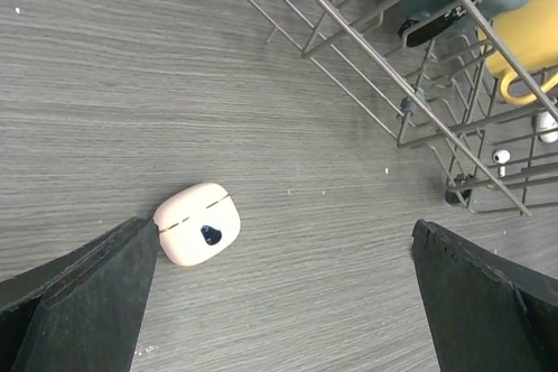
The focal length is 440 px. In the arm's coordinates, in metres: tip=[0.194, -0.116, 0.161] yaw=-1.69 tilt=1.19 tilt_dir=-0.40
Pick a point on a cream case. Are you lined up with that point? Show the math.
Cream case: at (197, 224)
Spot straight below the gripper: (146, 248)
Offset right in the image ≈ 0.023 m
Offset up in the image ≈ 0.014 m
Image right, in the arm's axes = (cos(yaw), sin(yaw)) = (cos(-1.69), sin(-1.69)) = (-0.119, -0.993)
Image up, in the arm's axes = (-sin(yaw), cos(yaw)) = (0.993, -0.119)
Move = offset right · image right + offset up · image up = 0.023 · (-0.119, -0.993) + 0.014 · (0.993, -0.119) = (0.011, -0.025) m
New position = tip + move = (0.194, -0.116) + (0.011, -0.025) = (0.205, -0.141) m
Distance to move = √(0.011² + (-0.025)²) = 0.027 m
Lined up (within 0.02 m)? 0.027 ≥ 0.02, so no
